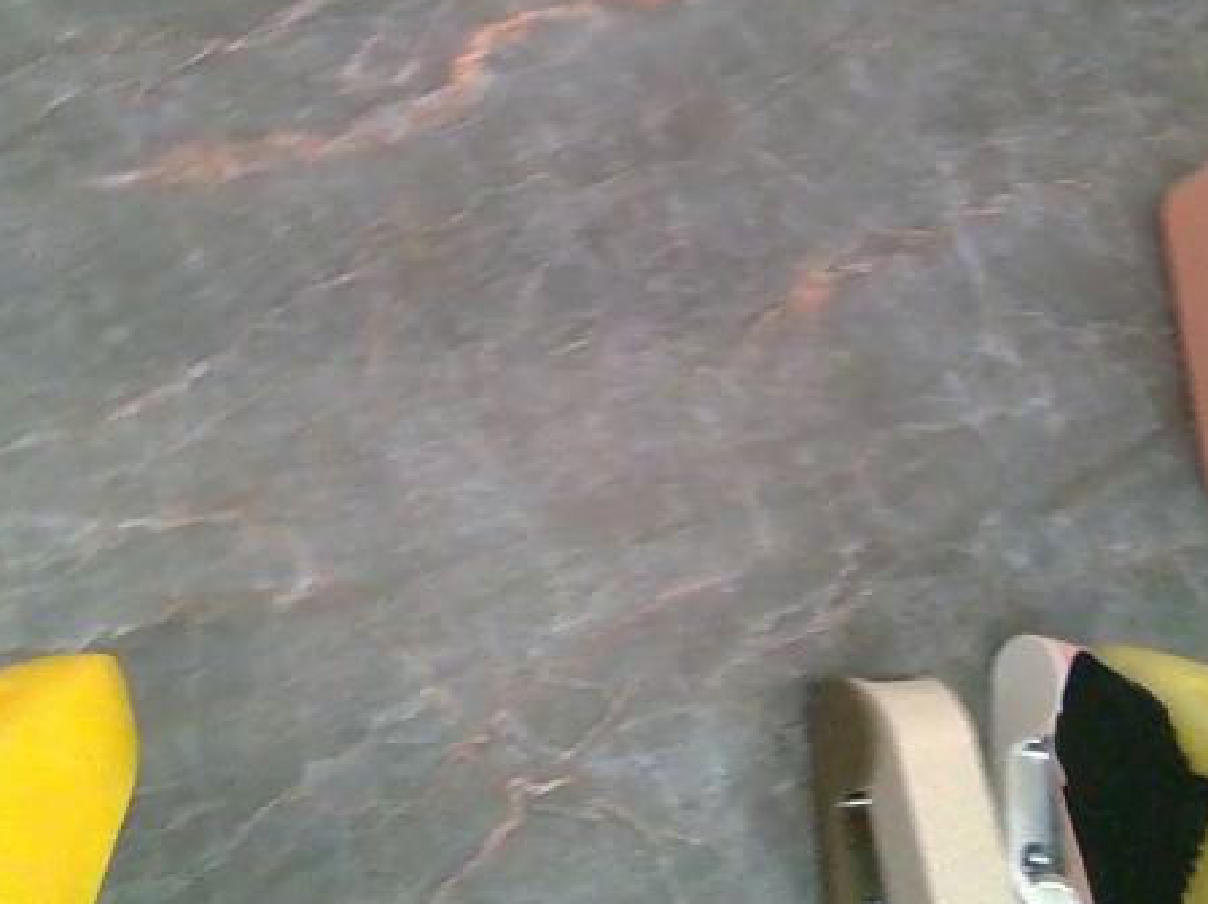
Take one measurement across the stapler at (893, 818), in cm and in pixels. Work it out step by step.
Actual size ~ 4.0 cm
Opposite edges: (816, 825), (993, 811)
Size in the image = sqrt((993 - 816)**2 + (825 - 811)**2) = 178 px
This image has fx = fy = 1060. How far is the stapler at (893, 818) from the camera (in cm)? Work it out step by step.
Depth = focal length * actual size / size in the image = 1060 * 4.0 / 178 = 23.8 cm
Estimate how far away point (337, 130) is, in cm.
26.6
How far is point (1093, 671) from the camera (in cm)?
8.8
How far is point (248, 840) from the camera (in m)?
0.214
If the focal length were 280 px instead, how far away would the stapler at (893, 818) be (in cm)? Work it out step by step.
Depth = focal length * actual size / size in the image = 280 * 4.0 / 178 = 6.3 cm
